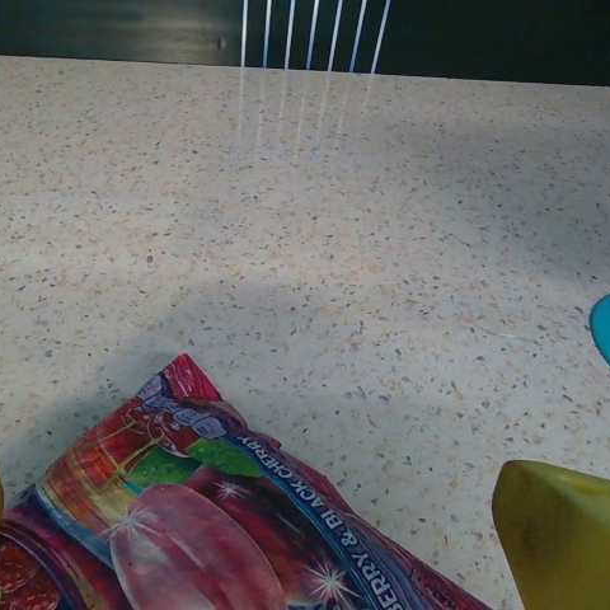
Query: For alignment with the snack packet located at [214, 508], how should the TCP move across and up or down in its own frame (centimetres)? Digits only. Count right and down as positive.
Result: -0.8, 3.5
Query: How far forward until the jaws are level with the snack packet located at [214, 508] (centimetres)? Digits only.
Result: 2.4
